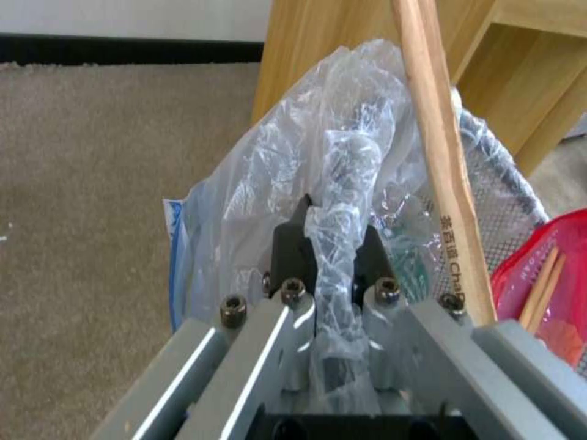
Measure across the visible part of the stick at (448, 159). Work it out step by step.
Real size ≈ 1.4 cm
Edge pixels: (427, 164), (464, 157)
Size in pixels = √((464 − 427)² + (164 − 157)²) = 38 px
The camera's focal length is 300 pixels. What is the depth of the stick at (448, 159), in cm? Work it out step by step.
Distance = focal length × real size ÷ size in pixels = 300 × 1.4 ÷ 38 = 11.1 cm
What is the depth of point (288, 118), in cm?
16.1
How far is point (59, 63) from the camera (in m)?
0.64
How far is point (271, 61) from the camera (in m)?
0.64
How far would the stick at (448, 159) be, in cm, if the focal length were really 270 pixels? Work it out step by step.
Distance = focal length × real size ÷ size in pixels = 270 × 1.4 ÷ 38 = 9.9 cm
